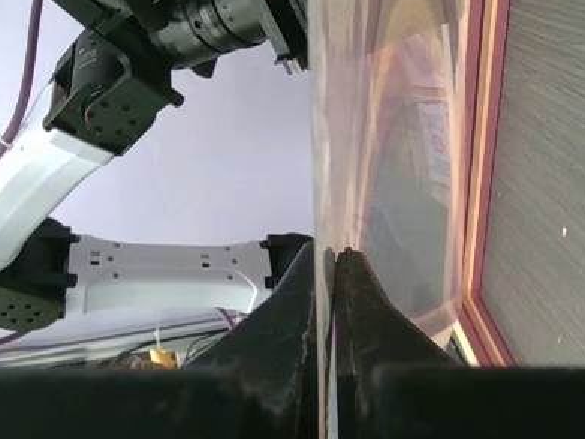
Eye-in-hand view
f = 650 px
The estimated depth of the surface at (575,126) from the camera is 279 millimetres.
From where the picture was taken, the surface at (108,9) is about 401 millimetres away.
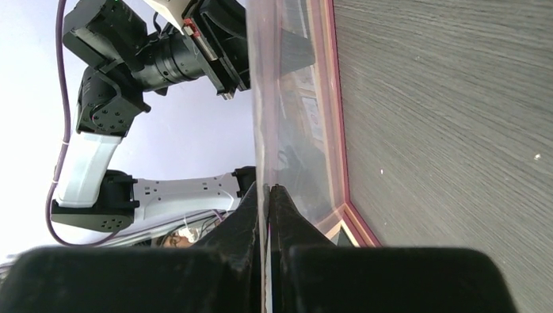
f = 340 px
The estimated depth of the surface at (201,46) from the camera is 336 millimetres.
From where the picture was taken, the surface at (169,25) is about 352 millimetres away.
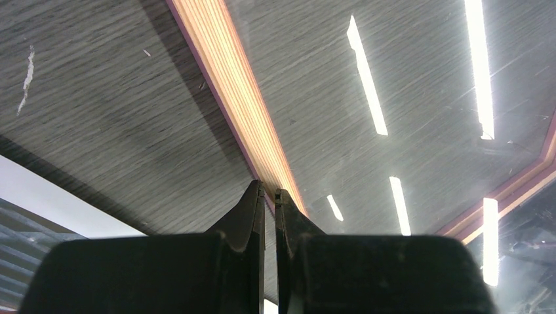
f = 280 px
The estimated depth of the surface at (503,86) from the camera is 237 millimetres.
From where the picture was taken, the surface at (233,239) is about 77 millimetres away.
